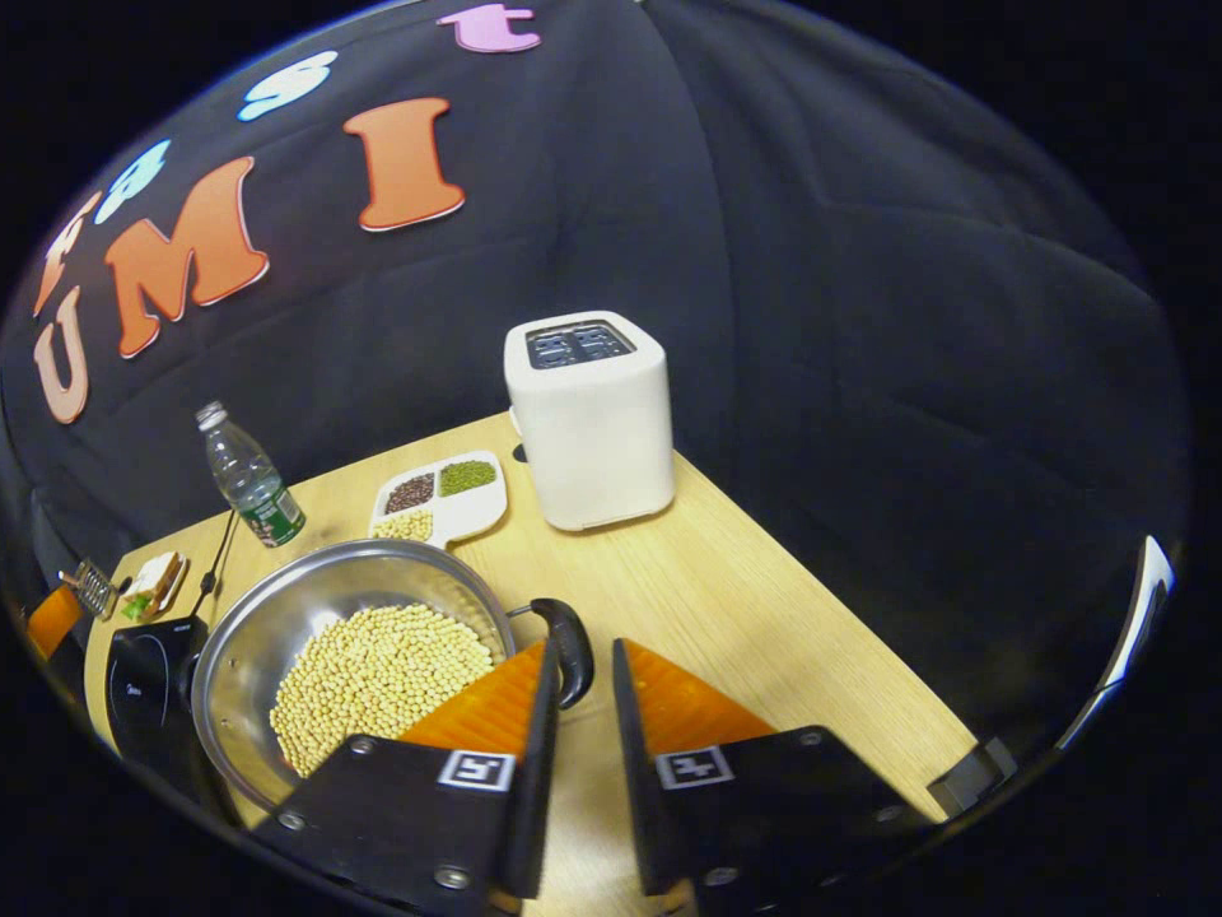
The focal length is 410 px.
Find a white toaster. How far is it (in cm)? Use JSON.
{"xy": [584, 364], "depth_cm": 28.7}
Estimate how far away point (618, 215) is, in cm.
59.0
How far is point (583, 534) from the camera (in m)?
0.354
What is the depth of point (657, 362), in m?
0.281
